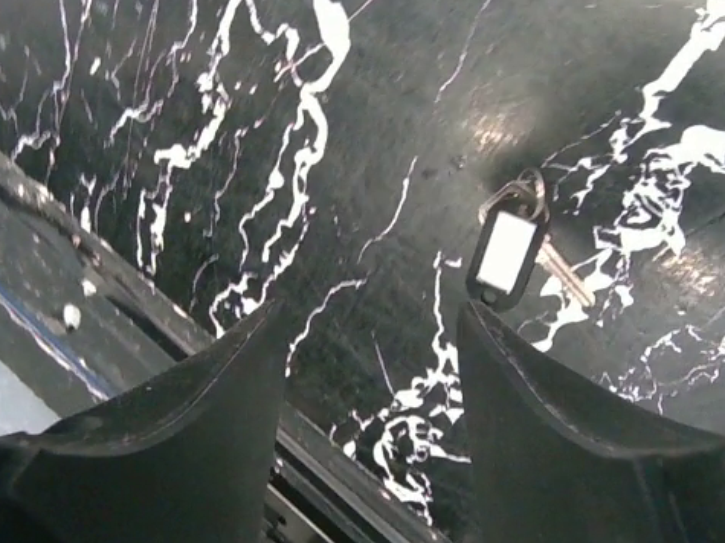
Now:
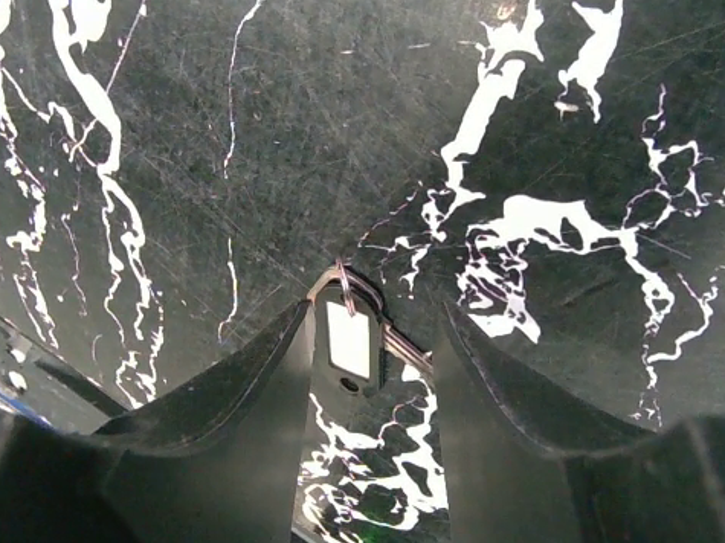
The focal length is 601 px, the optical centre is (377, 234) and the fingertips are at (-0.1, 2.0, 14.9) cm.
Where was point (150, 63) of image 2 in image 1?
[404, 0]
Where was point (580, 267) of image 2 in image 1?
out of view
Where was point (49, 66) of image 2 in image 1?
out of view
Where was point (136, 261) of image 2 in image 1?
[301, 178]
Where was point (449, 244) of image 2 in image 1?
[626, 165]
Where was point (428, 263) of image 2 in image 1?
[602, 181]
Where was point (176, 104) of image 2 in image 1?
[415, 35]
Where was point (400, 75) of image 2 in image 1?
[629, 27]
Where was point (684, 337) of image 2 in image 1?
out of view
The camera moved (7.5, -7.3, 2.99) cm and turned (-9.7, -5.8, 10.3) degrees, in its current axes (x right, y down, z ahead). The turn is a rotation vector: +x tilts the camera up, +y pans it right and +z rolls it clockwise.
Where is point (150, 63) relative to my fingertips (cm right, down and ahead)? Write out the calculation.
Same point in image 1: (404, 0)
Lens distortion: small
With the camera's turn undone = (404, 0) rotated by (9.7, 5.8, -10.3) degrees = (414, -135)
Disparity in x = 414 - 150 = 264 px
Pixels from centre = 414 - 377 = 37 px
Depth = (focal length × move right - pixels from centre × move ahead) / disparity = (601 × 7.5 - 37 × 2.99) / 264 = (4507.5 - 110.63) / 264 = 4396.87 / 264 = 16.7 cm
Right of the camera = (x - centre x) × depth / focal length = (150 - 377) × 16.7 / 601 = -6.3 cm
Down from the camera = (y - centre y) × depth / focal length = (63 - 234) × 16.7 / 601 = -4.8 cm
Offset = (right, down, depth) - fingertips = (-6.3, -4.8, 16.7) - (-0.1, 2.0, 14.9) = (-6.2, -6.8, 1.8) cm
Between the fingers? no
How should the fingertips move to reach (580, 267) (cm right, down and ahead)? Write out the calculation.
Same point in image 1: out of view, so can't triangulate
Depth ≈ 13.6 cm
Right of the camera = (x - centre x) × depth / focal length = (580 - 377) × 13.6 / 601 = 4.6 cm
Down from the camera = (y - centre y) × depth / focal length = (267 - 234) × 13.6 / 601 = 0.7 cm
Offset = (right, down, depth) - fingertips = (4.6, 0.7, 13.6) - (-0.1, 2.0, 14.9) = (4.7, -1.3, -1.3) cm
Between the fingers? no
